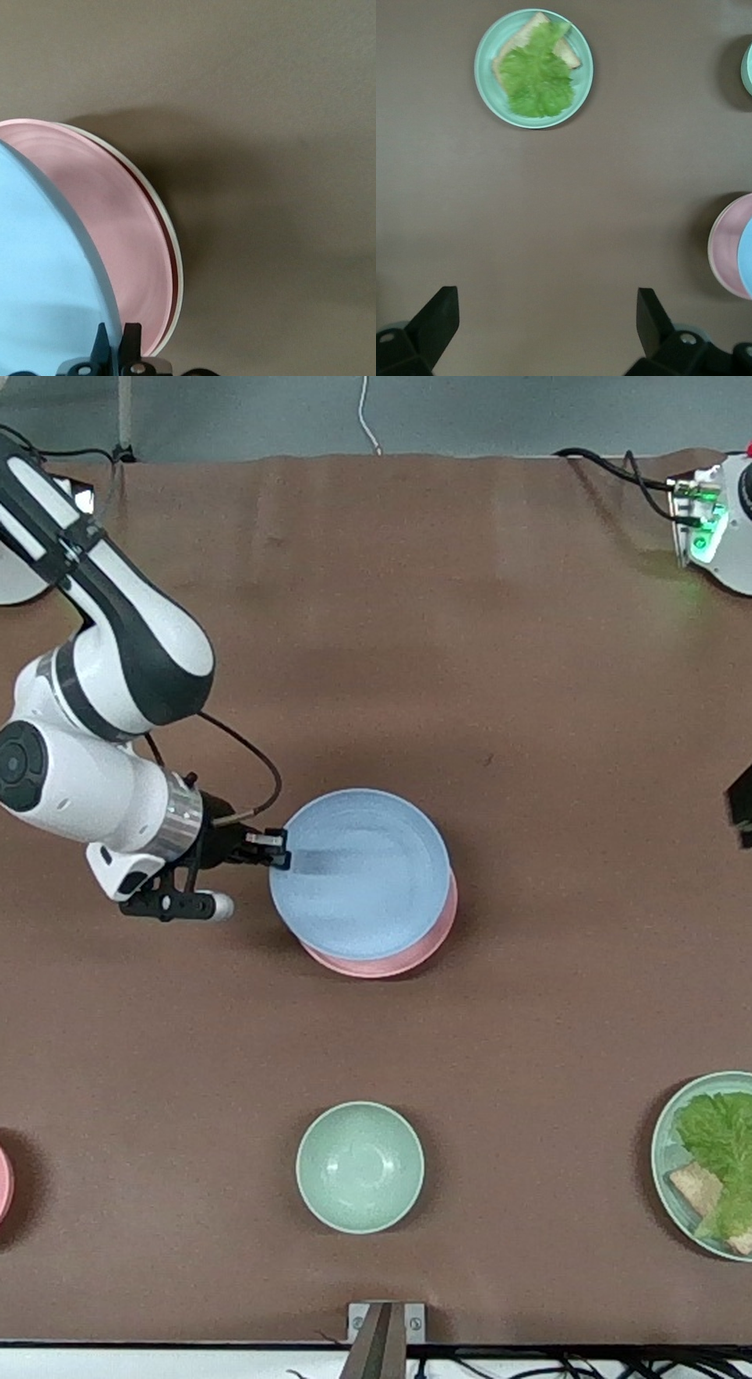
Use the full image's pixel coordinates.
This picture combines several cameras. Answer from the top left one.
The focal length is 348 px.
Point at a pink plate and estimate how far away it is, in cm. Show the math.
Position in the image: (123, 234)
Endpoints: (42, 121), (178, 316)
Span in the image = sqrt((178 - 42)**2 + (316 - 121)**2) = 238 px
Actual span ~ 15.1 cm
Distance = focal length * actual span / span in the image = 348 * 15.1 / 238 = 22.1 cm
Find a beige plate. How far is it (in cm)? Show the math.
Position in the image: (175, 260)
Endpoints: (43, 121), (178, 316)
Span in the image = sqrt((178 - 43)**2 + (316 - 121)**2) = 237 px
Actual span ~ 15.0 cm
Distance = focal length * actual span / span in the image = 348 * 15.0 / 237 = 22.0 cm
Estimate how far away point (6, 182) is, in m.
0.18
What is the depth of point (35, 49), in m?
0.24
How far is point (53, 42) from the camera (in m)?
0.23
